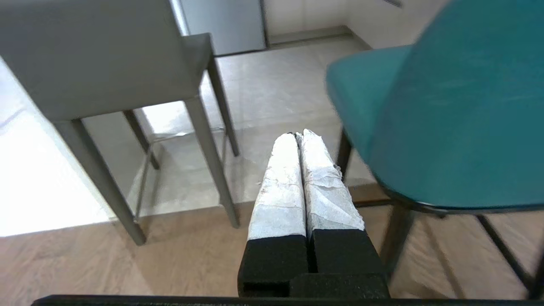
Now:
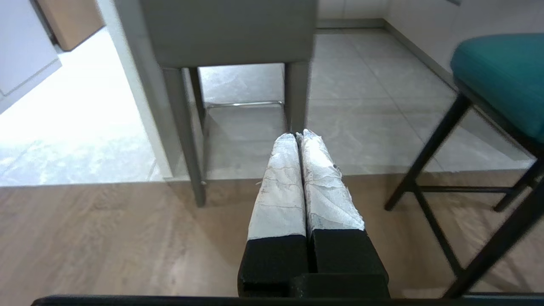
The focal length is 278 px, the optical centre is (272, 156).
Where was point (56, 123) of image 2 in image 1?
[15, 172]
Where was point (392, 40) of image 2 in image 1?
[354, 46]
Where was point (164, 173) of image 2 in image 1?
[109, 213]
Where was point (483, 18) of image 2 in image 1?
[421, 19]
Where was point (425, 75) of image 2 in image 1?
hidden
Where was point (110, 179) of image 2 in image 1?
[58, 225]
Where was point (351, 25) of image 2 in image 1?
[314, 36]
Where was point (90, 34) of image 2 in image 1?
hidden
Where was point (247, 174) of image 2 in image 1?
[192, 205]
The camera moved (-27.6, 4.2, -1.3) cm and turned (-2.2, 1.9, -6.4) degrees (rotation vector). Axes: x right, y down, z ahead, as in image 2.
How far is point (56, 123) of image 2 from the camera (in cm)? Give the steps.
Same point in image 1: (15, 172)
Lens distortion: small
Without the rotation = (15, 172) rotated by (2.2, -1.9, 6.4) degrees = (-2, 131)
Shift in x = -2 − 56 = -58 px
Pixels from centre = -2 − 272 = -274 px
Depth = (focal length × move right − pixels from centre × move ahead) ÷ shift = (278 × (-27.6) − (-274) × (-1.3)) ÷ (-58) = (-7672.8 − 356.2) ÷ (-58) = -8029 ÷ (-58) = 138.4 cm
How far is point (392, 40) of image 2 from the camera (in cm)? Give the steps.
Same point in image 1: (354, 46)
Lens distortion: small
Without the rotation = (354, 46) rotated by (2.2, -1.9, 6.4) degrees = (358, 44)
Shift in x = 358 − 392 = -34 px
Pixels from centre = 358 − 272 = 86 px
Depth = (focal length × move right − pixels from centre × move ahead) ÷ shift = (278 × (-27.6) − 86 × (-1.3)) ÷ (-34) = (-7672.8 − (-111.8)) ÷ (-34) = -7561 ÷ (-34) = 222.4 cm
